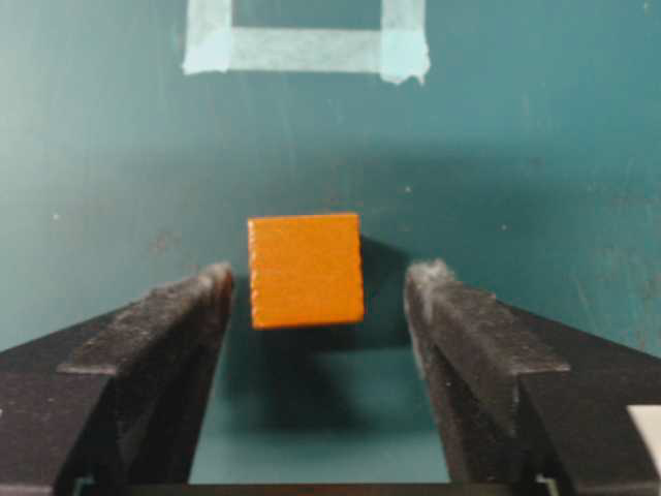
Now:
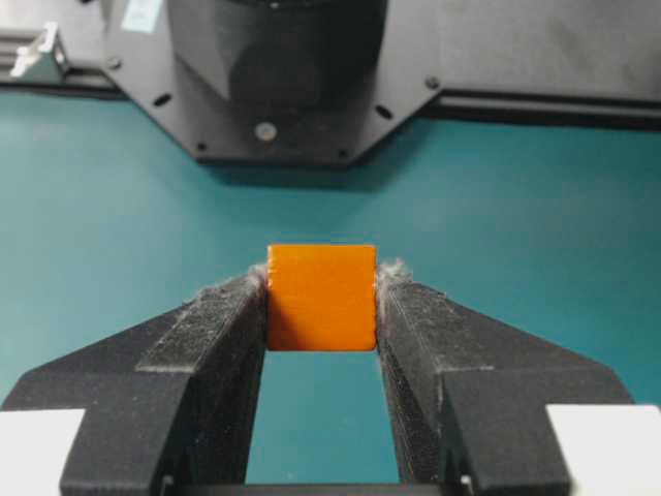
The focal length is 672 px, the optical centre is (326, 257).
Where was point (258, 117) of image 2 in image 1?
out of view
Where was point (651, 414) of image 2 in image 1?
out of view
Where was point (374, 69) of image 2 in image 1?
out of view
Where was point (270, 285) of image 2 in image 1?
moved
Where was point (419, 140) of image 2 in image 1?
out of view
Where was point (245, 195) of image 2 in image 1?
out of view
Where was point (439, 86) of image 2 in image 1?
out of view
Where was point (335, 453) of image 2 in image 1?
out of view
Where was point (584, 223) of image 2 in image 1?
out of view
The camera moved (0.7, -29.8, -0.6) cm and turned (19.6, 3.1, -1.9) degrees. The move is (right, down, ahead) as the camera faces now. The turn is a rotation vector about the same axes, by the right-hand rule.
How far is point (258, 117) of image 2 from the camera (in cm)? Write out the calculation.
In image 1: out of view, so can't triangulate
Depth by eye ≈ 34.9 cm
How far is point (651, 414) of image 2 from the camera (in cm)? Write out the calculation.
In image 1: out of view, so can't triangulate
Depth by eye ≈ 7.7 cm
